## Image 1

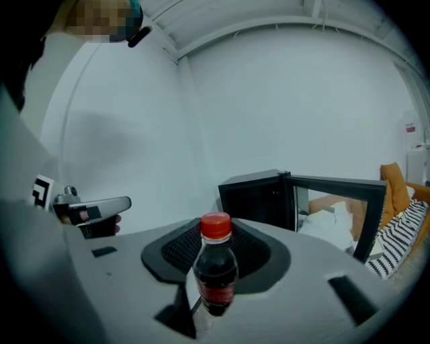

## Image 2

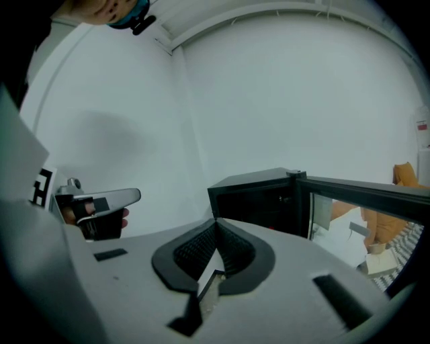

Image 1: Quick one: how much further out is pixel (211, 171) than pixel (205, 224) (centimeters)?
79.7cm
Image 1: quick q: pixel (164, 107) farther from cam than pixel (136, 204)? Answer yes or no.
Yes
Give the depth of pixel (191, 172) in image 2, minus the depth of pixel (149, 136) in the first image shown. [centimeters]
21.0cm
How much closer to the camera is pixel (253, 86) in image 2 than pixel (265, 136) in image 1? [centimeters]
15.1cm
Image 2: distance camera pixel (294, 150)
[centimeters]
52.7cm
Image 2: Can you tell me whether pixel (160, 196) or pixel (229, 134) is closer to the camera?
Pixel (160, 196)
